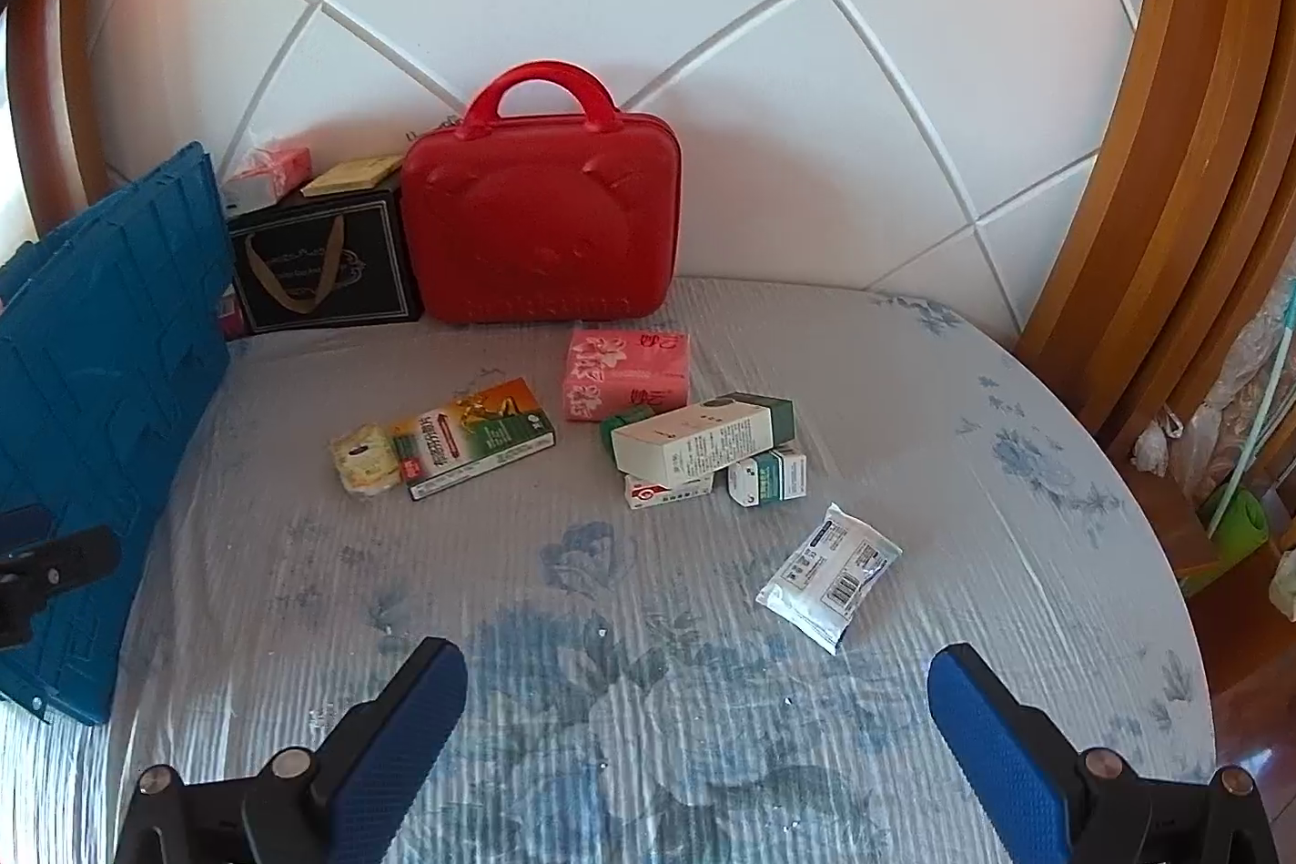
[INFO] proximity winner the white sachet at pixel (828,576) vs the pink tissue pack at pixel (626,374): the white sachet
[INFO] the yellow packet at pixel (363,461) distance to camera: 17.3 inches
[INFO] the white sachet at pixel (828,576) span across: 2.6 inches
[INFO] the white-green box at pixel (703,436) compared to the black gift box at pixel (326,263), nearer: the white-green box
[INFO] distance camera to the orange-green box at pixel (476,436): 18.7 inches
